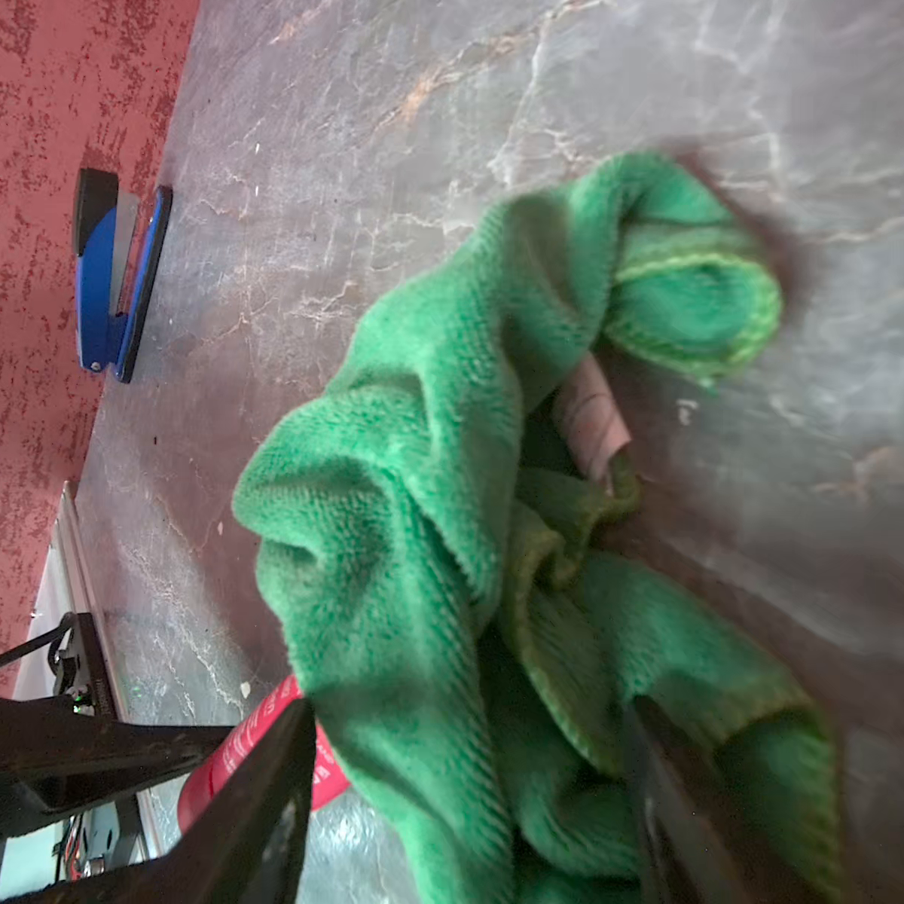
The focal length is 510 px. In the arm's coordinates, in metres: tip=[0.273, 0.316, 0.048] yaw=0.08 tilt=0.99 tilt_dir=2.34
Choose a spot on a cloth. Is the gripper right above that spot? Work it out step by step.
Cloth: at (421, 510)
Where the gripper would land: (472, 732)
Gap right in the image ≈ 0.004 m
Gap up in the image ≈ 0.037 m
Image right, in the arm's axes = (cos(yaw), sin(yaw)) = (cos(0.08), sin(0.08)) = (0.997, 0.080)
Image up, in the arm's axes = (-sin(yaw), cos(yaw)) = (-0.080, 0.997)
Move = gap right × image right + gap up × image up = 0.004 × (0.997, 0.080) + 0.037 × (-0.080, 0.997) = (0.001, 0.037) m
Target = tip + move = (0.273, 0.316) + (0.001, 0.037) = (0.274, 0.353) m
Length of the move = √(0.001² + 0.037²) = 0.037 m
Lined up (within 0.02 m)? 0.037 ≥ 0.02, so no
